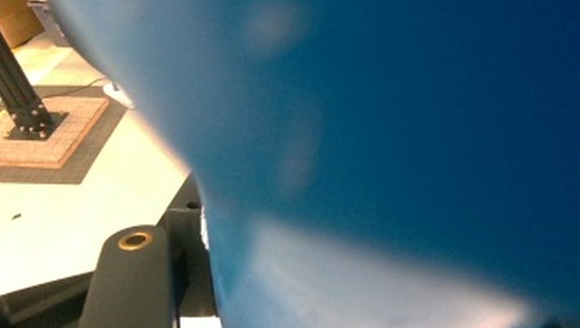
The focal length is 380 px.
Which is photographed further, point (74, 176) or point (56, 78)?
point (56, 78)

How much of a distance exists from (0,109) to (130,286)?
2.053 metres

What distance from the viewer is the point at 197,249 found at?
87 mm

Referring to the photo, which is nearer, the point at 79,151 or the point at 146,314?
the point at 146,314

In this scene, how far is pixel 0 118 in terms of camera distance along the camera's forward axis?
1587mm

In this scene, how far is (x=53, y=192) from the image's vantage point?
1296mm

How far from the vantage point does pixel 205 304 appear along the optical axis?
86 mm

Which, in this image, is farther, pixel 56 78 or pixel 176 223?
pixel 56 78

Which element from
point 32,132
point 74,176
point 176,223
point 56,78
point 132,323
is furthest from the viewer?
point 56,78

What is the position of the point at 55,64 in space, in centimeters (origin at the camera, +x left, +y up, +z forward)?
(118.9, 50.7, 191.7)

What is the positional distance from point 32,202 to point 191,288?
4.744 ft

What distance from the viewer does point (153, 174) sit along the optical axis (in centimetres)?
133.3

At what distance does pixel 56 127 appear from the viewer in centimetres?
152.8

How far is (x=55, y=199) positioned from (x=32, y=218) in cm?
8.7

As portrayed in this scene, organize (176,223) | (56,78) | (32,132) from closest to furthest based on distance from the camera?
(176,223), (32,132), (56,78)

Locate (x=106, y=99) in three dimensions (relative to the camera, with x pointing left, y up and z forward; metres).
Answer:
(0.803, 0.284, 1.660)

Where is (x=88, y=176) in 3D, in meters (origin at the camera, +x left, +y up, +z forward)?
(0.706, -0.042, 1.343)

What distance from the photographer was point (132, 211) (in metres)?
1.215

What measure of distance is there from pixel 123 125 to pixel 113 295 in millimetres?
1627

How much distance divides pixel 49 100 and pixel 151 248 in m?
1.915

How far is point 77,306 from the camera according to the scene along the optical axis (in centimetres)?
7.2

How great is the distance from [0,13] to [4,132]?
2.929ft

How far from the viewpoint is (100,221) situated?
3.909 feet
